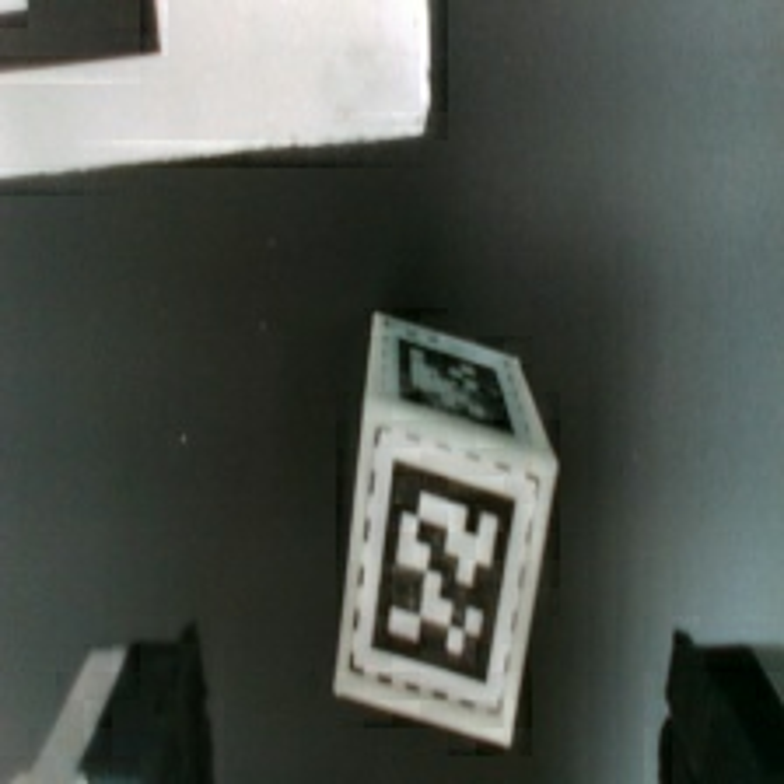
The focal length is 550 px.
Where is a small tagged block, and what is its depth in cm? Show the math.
Location: (456, 470)
Endpoints: (354, 520), (541, 542)
Size in pixels = √((541 - 354)² + (542 - 520)²) = 188 px
Actual size ≈ 3.0 cm
Distance from the camera = focal length · actual size / size in pixels = 550 · 3.0 / 188 = 8.8 cm
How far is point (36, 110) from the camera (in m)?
0.105
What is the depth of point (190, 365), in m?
0.115
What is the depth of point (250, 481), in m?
0.119
